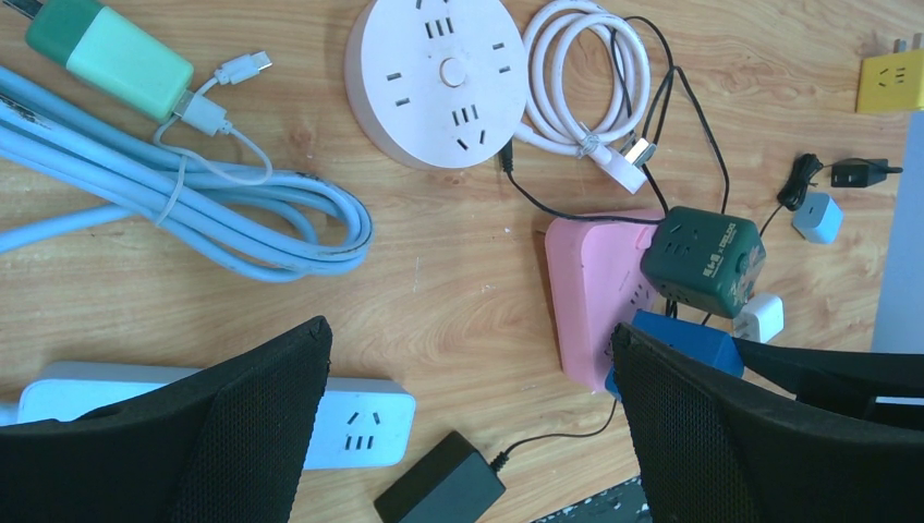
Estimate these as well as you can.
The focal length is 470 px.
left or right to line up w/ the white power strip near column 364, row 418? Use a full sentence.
Relative to the gripper, the white power strip near column 364, row 418 is on the left.

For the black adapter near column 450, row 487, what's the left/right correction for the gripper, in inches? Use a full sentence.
For the fingers to line up with the black adapter near column 450, row 487, the hand should shift 0.5 in to the left.

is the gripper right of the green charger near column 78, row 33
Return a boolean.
True

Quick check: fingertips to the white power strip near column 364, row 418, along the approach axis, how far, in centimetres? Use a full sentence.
Along where the gripper points, the separation between its tips and the white power strip near column 364, row 418 is 1.8 cm.

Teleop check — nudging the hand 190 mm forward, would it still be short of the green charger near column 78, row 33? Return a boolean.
False

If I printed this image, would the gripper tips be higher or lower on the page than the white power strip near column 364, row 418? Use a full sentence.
In the image, the gripper tips appear higher than the white power strip near column 364, row 418.

